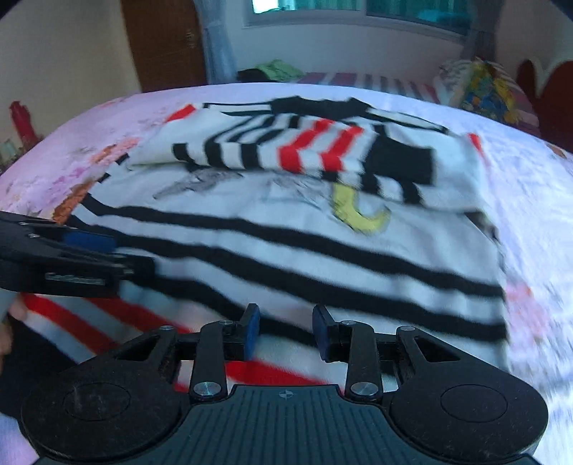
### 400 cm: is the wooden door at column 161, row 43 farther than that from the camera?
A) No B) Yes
A) No

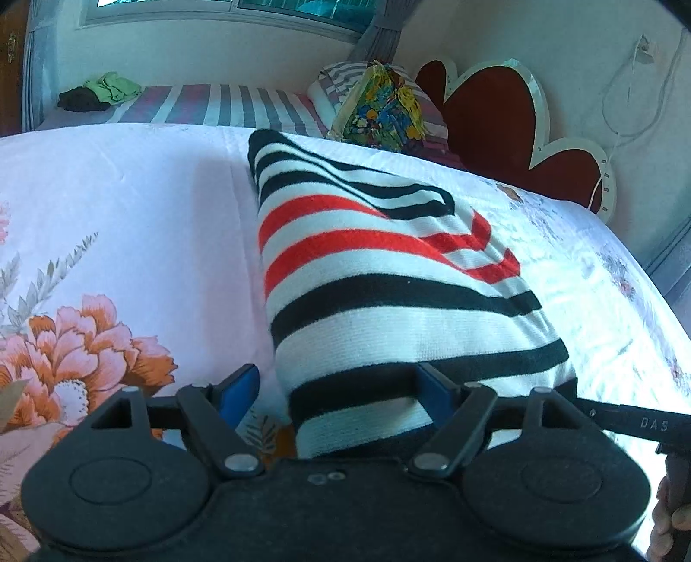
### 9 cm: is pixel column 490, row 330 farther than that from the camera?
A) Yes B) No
A) Yes

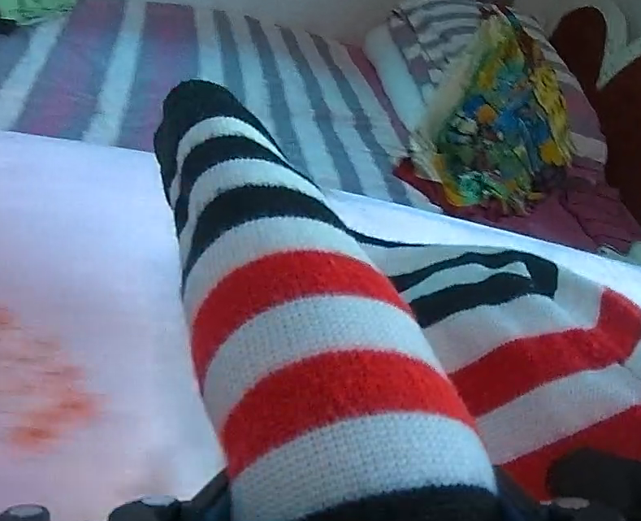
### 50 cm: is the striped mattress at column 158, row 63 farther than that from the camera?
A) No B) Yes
B) Yes

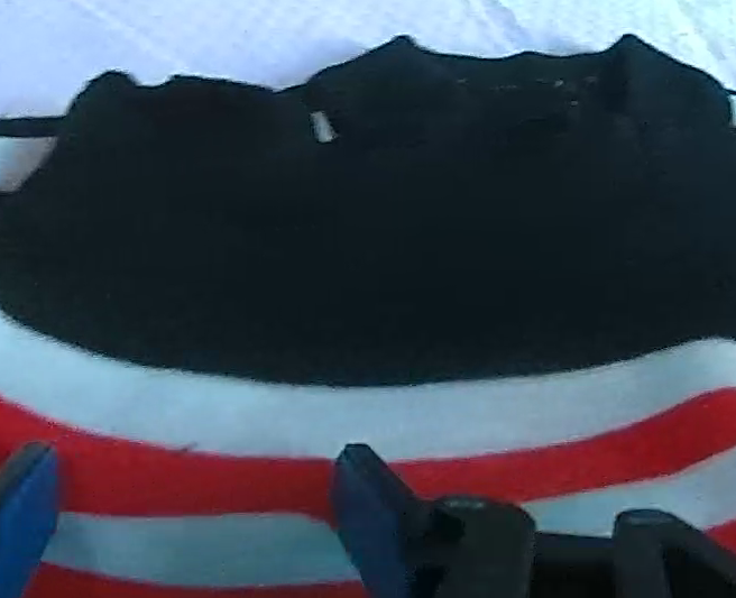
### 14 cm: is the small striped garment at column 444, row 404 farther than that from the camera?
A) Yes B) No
A) Yes

